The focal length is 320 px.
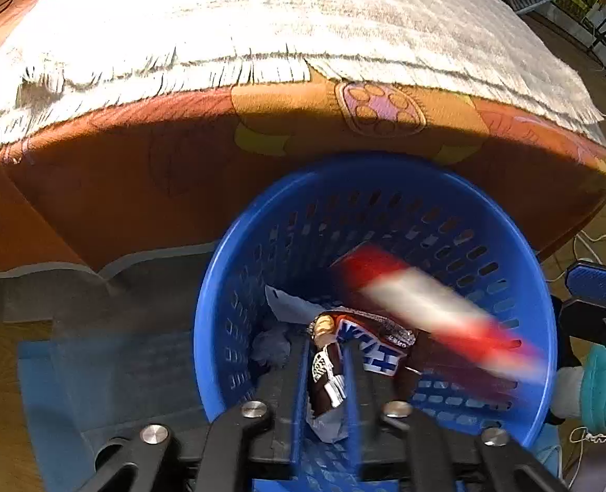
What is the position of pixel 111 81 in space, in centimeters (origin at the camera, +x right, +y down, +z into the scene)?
(-10.9, -9.4, 14.1)

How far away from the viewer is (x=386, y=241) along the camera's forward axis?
309mm

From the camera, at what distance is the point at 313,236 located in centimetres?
27.5

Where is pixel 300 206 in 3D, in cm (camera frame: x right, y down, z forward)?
(-0.2, -2.6, 21.3)

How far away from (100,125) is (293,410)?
155 mm

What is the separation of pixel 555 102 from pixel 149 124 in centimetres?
36.5

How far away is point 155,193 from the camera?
7.48 inches

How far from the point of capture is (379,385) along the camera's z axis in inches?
3.52

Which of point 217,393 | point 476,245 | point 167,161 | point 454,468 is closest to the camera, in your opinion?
point 454,468

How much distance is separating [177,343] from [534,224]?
1.595 feet

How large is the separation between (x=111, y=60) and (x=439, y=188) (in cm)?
24.3

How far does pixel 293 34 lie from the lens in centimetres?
17.3

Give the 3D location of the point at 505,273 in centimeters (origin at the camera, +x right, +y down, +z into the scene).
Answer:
(16.7, 2.1, 22.8)

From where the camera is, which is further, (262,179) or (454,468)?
(262,179)

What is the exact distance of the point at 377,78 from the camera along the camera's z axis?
6.83 inches

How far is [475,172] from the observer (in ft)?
0.73

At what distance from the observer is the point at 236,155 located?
175mm

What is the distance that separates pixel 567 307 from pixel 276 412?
11.8 centimetres

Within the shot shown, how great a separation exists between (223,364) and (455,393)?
231mm

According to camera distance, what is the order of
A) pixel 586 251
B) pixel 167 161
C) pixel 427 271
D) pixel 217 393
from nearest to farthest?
1. pixel 217 393
2. pixel 167 161
3. pixel 427 271
4. pixel 586 251

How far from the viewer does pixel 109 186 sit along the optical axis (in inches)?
6.69

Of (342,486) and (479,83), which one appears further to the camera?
(479,83)

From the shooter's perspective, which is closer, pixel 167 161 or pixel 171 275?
pixel 167 161
